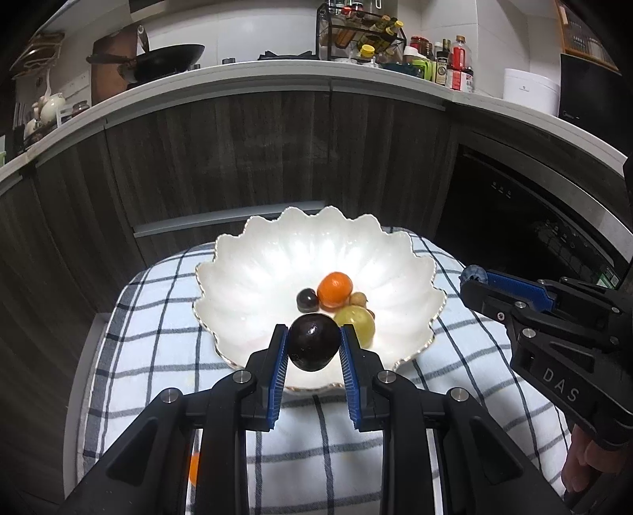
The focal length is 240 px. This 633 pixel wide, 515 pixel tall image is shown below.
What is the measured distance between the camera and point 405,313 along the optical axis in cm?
27.4

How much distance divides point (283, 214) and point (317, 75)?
367mm

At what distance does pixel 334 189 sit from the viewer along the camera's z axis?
0.645 metres

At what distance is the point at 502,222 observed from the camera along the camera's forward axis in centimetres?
47.9

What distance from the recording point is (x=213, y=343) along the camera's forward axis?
25.6cm

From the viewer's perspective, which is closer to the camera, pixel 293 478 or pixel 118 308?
pixel 293 478

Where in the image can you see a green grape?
[356, 323]

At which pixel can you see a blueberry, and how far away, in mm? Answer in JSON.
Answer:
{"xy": [474, 274], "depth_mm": 133}

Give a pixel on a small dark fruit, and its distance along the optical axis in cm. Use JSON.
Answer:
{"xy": [307, 300], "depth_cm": 28.2}

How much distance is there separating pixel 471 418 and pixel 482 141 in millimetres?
698

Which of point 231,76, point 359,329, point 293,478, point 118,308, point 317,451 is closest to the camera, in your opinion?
point 293,478

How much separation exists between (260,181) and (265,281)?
0.357 metres

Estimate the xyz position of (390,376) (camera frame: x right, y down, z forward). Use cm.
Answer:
(2.6, 3.7, 7.5)

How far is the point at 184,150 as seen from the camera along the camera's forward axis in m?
0.480

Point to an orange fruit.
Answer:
(194, 468)

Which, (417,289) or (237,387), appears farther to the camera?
(417,289)

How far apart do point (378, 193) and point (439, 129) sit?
0.288m

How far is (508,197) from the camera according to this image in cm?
43.7

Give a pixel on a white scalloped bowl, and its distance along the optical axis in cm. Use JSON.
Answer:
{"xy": [253, 269], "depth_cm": 33.0}

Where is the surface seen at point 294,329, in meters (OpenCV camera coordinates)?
(-0.009, 0.028, 0.111)

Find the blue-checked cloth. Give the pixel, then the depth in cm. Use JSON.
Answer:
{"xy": [158, 349], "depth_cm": 23.9}

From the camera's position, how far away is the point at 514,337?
0.078 metres

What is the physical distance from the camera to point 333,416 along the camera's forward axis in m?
0.201
